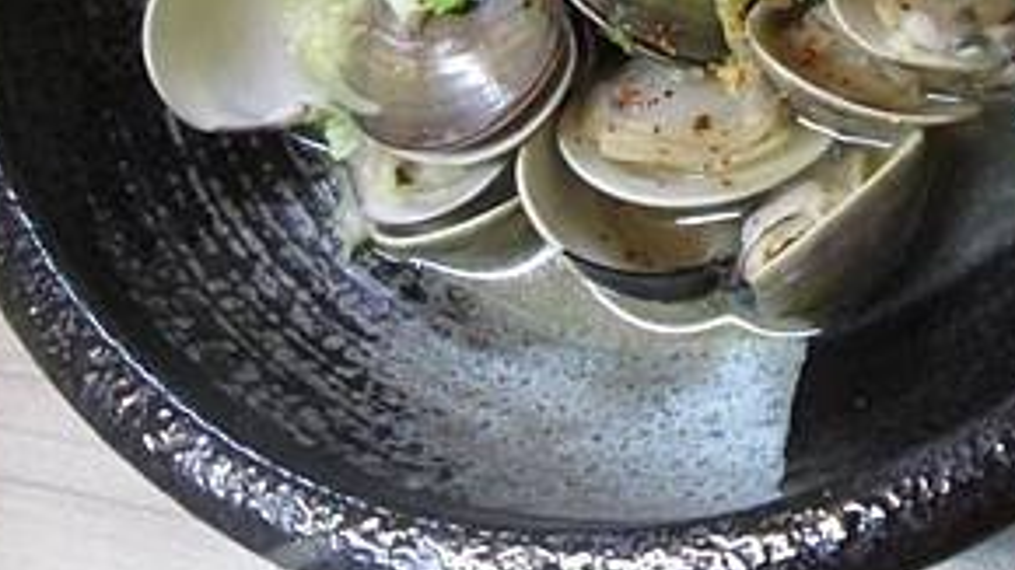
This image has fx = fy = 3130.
**How far is the open clam shell at (684, 138) from where the picture was taken?**
Approx. 17.1 in.

**What size is the open clam shell at (684, 138) along its longest edge?**
Approx. 1.5 in.

